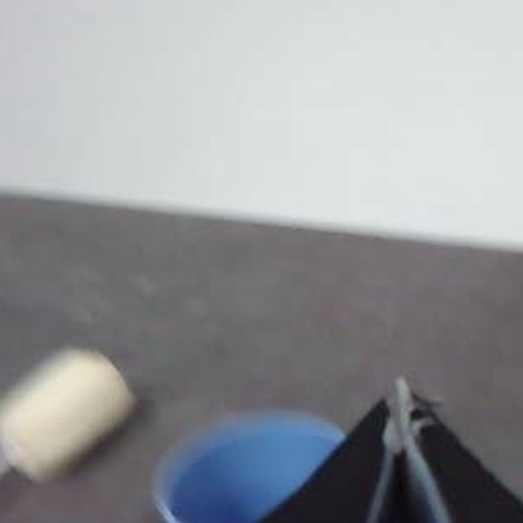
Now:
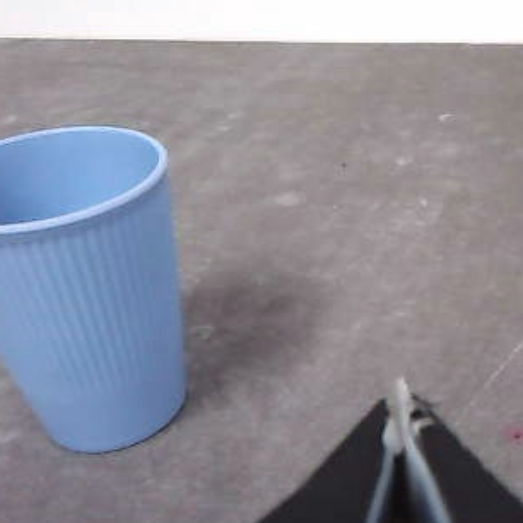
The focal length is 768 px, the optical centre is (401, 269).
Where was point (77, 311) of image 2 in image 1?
out of view
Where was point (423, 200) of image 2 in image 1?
out of view
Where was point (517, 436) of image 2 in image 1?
out of view
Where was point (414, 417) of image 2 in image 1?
on the gripper
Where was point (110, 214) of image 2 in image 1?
out of view
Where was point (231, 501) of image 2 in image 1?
out of view
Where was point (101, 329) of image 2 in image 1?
out of view
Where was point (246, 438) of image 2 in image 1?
out of view
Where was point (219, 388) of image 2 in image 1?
out of view
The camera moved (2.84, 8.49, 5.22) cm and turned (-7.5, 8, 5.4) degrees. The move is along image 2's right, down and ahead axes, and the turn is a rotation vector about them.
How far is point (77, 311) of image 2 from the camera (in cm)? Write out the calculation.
Match in image 1: out of view, so can't triangulate
Depth: about 26.0 cm
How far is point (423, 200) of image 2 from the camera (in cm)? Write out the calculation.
Match in image 1: out of view, so can't triangulate
Depth: about 46.8 cm
